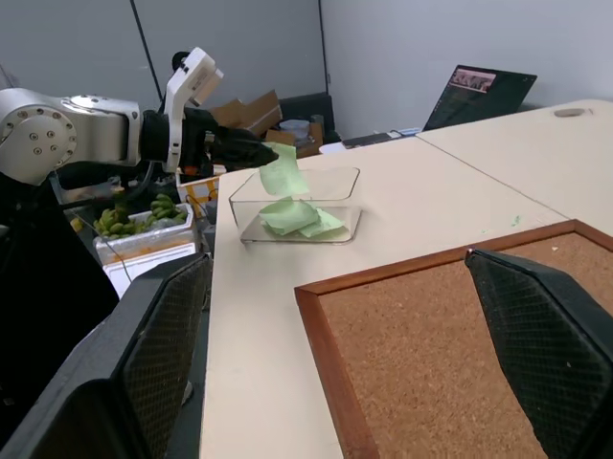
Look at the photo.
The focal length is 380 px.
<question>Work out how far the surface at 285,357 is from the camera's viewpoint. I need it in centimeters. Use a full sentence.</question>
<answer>The surface at 285,357 has a depth from the camera of 28.4 centimetres.</answer>
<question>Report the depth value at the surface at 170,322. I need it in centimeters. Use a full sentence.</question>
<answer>The surface at 170,322 has a depth from the camera of 7.3 centimetres.</answer>
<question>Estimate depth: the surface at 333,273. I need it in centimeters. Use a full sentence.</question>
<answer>The distance between the lens and the surface at 333,273 is 37.5 centimetres.</answer>
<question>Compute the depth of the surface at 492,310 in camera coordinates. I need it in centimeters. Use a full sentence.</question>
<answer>The picture puts the surface at 492,310 at a depth of 9.1 centimetres.</answer>
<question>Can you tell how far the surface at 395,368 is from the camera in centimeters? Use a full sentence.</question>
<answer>The surface at 395,368 sits 25.3 centimetres from the camera.</answer>
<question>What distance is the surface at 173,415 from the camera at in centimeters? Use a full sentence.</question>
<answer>Along the camera's viewing axis, the surface at 173,415 is 7.3 centimetres out.</answer>
